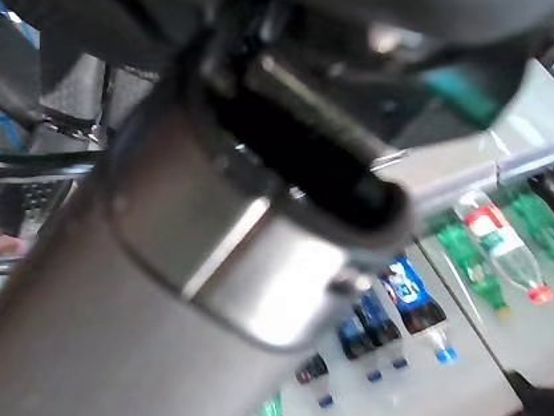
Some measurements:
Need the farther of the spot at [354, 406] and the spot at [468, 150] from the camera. the spot at [468, 150]
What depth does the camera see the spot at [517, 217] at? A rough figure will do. 44 inches
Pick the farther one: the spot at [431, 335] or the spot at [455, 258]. the spot at [455, 258]
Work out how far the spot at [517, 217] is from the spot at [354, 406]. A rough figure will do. 27 inches
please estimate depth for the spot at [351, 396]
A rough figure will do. 32 inches
